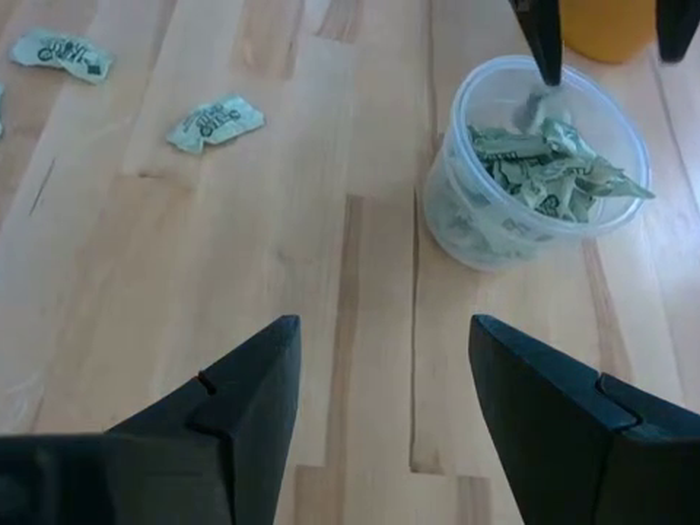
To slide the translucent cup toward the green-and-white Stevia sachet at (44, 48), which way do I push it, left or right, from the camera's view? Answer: left
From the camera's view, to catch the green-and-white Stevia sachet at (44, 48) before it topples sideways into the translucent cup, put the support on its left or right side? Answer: right
